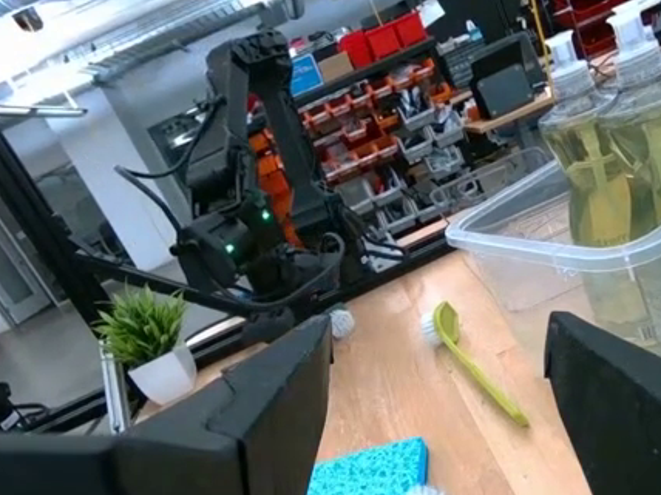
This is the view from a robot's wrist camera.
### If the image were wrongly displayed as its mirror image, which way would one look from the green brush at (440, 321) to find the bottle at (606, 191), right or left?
Left.

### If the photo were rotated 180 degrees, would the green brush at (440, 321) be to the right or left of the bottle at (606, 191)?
Right.

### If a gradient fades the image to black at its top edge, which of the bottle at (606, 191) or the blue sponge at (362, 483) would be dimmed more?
The bottle.

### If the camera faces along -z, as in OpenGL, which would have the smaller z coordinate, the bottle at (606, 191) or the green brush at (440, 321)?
The green brush.

